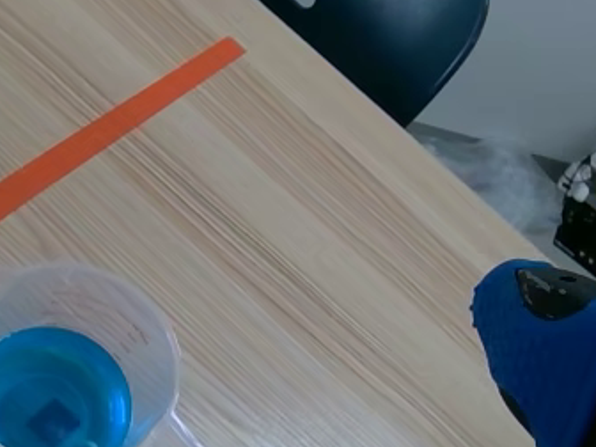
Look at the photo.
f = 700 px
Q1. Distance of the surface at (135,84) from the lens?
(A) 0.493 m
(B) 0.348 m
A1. A

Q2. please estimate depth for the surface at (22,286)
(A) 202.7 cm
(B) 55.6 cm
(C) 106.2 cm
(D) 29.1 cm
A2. D

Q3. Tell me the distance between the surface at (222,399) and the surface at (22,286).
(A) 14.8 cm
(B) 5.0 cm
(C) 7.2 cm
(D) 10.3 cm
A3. A

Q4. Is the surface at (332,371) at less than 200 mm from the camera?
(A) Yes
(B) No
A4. B

